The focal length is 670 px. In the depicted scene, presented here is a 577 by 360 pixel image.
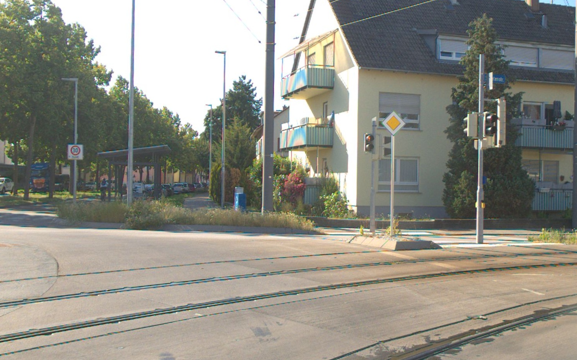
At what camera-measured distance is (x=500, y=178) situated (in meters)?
26.3

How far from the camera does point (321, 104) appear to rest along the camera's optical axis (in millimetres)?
34993

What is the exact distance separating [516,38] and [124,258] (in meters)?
25.9

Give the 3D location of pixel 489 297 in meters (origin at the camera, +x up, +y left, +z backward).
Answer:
(-1.47, -2.64, -8.72)

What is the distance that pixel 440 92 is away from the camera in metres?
31.0

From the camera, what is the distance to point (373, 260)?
1258cm

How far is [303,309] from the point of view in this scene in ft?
25.5

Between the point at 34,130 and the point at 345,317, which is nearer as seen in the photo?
the point at 345,317

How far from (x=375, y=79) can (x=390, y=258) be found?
1823 cm

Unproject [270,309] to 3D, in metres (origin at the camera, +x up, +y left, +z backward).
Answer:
(-1.42, 0.21, -7.70)

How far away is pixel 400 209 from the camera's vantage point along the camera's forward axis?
1201 inches

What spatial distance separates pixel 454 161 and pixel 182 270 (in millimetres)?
18983

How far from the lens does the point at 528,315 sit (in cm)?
759

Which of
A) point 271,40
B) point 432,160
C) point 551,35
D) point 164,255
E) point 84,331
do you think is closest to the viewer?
point 84,331

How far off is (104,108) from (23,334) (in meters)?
54.8

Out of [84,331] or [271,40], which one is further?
[271,40]

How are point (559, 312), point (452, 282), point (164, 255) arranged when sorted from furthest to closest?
point (164, 255) → point (452, 282) → point (559, 312)

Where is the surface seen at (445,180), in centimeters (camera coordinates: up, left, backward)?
(0, -654, -2766)

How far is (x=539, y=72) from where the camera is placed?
1274 inches

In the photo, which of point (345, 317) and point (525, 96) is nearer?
point (345, 317)

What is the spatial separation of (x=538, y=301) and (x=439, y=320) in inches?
80.6

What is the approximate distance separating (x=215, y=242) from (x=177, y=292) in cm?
642

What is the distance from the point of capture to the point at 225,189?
126 ft
